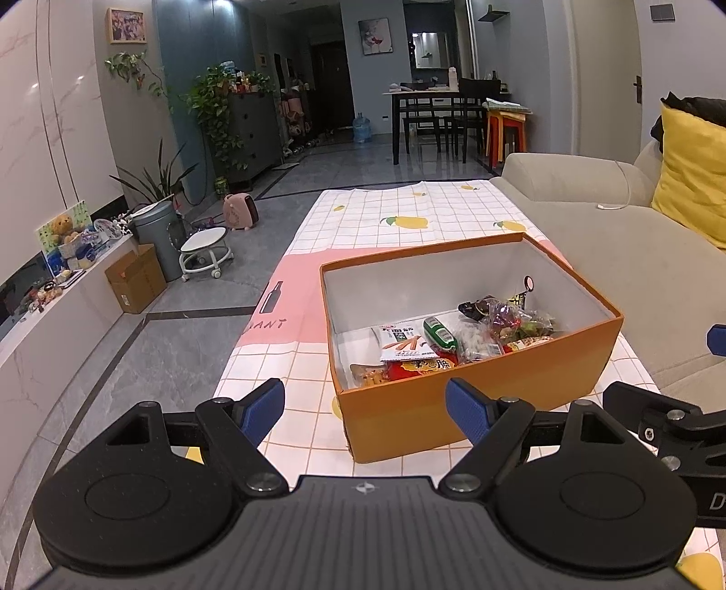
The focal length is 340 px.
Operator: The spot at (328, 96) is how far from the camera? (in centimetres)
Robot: 504.7 centimetres
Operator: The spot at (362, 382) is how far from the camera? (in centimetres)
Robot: 37.4 centimetres
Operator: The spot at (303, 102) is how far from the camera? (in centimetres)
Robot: 484.6 centimetres
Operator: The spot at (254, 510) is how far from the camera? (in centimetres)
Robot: 5.1 centimetres
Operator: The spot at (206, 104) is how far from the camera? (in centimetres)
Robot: 228.0 centimetres
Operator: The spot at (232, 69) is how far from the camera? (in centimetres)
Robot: 250.7 centimetres
